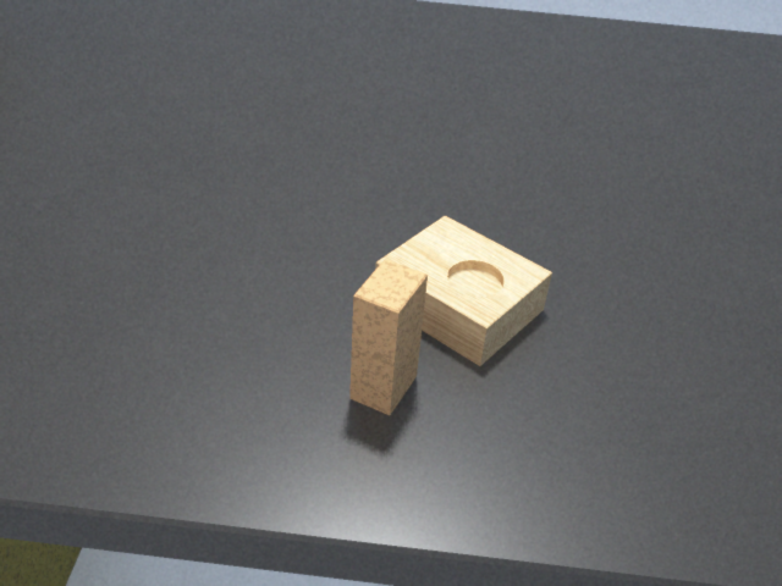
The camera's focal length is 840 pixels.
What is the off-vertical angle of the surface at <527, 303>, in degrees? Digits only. 1
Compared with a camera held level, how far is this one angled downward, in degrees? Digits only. 41
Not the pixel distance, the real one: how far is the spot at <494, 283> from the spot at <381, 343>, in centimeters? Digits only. 10
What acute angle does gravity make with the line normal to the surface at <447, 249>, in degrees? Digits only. 0
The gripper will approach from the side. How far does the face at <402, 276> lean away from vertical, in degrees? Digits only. 90
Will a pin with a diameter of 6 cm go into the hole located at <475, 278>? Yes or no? no
